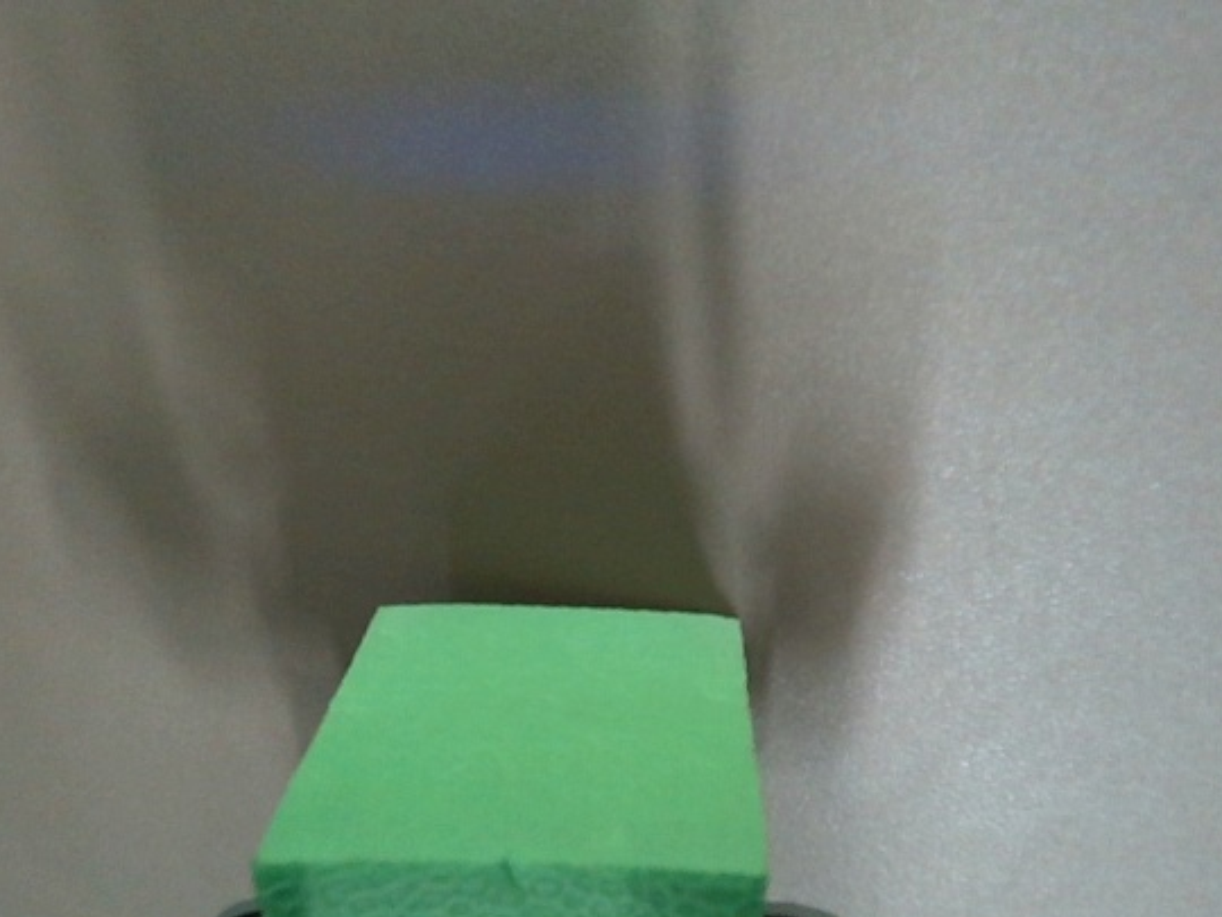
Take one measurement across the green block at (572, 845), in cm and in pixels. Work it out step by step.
Actual span ≈ 5.8 cm
Opposite edges: (263, 845), (763, 845)
Span in the image = 763 − 263 = 500 px
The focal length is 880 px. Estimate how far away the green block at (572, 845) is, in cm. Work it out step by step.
Distance from the camera = focal length × actual span / span in the image = 880 × 5.8 / 500 = 10.2 cm
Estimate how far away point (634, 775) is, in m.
0.111
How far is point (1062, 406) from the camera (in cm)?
12.4
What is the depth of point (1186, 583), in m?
0.130
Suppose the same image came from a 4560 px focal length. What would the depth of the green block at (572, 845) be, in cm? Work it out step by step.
Distance from the camera = focal length × actual span / span in the image = 4560 × 5.8 / 500 = 52.9 cm
